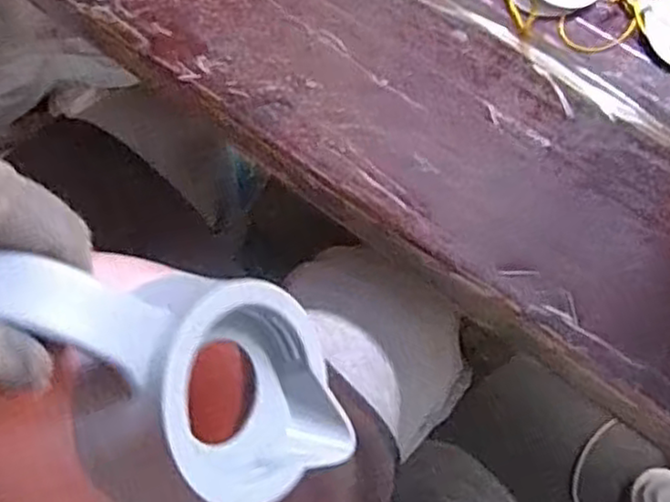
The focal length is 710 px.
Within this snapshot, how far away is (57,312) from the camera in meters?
0.237

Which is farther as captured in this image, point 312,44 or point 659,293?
point 312,44

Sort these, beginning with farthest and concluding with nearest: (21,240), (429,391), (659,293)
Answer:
(429,391) > (659,293) > (21,240)

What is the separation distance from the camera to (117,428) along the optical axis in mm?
257

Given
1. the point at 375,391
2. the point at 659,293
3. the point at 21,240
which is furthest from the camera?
the point at 375,391

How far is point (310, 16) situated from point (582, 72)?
0.495 ft

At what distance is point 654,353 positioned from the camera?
0.320 metres

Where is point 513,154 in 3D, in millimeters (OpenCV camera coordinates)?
(92, -50, 354)

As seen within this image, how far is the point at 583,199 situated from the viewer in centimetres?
34.5

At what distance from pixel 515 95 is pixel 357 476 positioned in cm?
21.9

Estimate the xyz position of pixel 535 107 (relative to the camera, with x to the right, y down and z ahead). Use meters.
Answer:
(0.105, -0.075, 0.361)

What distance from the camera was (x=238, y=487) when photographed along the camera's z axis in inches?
10.71

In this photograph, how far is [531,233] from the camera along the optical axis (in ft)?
1.118

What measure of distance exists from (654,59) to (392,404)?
0.755 feet

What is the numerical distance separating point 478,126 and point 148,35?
0.185m

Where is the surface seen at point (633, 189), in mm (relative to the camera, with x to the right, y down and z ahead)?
(150, -31, 344)

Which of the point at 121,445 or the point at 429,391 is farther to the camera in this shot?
the point at 429,391

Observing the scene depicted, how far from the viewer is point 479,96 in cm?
36.4

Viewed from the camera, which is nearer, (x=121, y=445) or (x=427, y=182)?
(x=121, y=445)

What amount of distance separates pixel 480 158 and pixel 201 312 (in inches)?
6.65

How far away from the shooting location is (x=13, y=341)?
0.226m

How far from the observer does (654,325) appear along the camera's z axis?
32.5 centimetres

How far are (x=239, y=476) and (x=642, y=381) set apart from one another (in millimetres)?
182
